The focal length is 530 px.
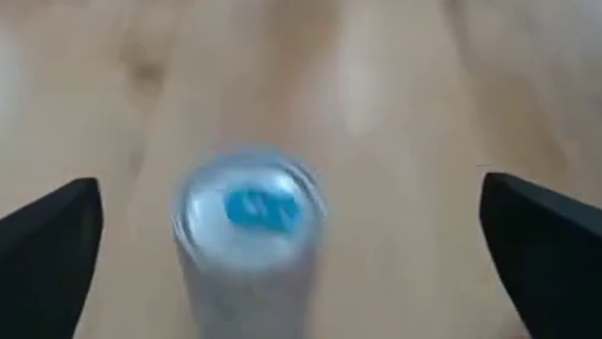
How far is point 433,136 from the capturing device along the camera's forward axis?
0.39 m

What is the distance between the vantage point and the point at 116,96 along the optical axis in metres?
0.40

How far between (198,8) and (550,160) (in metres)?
0.31

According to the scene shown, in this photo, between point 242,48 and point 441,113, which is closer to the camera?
point 441,113

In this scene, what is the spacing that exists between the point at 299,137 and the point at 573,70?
23.8cm

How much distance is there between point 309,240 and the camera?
0.18 meters

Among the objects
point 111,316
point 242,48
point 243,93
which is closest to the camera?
point 111,316

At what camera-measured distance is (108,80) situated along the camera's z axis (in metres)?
0.41

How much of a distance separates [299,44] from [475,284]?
23.5cm

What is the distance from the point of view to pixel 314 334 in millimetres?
294

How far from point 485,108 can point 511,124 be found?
0.072 feet

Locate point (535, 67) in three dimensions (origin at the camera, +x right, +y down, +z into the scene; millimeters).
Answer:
(189, -84, 448)

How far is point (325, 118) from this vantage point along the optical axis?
1.301 feet

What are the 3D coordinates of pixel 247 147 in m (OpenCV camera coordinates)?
(-0.038, -0.016, 0.372)

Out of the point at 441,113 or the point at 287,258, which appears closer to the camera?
the point at 287,258

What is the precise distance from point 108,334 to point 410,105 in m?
0.26

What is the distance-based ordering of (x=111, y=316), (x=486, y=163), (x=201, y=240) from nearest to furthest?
1. (x=201, y=240)
2. (x=111, y=316)
3. (x=486, y=163)

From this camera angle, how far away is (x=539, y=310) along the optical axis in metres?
0.10

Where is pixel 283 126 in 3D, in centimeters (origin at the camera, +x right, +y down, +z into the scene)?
(-1.4, -3.2, 38.7)

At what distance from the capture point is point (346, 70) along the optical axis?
0.43 metres

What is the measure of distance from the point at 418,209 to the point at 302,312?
0.525 feet

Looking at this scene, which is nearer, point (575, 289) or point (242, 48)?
point (575, 289)

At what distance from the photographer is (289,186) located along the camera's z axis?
183 millimetres
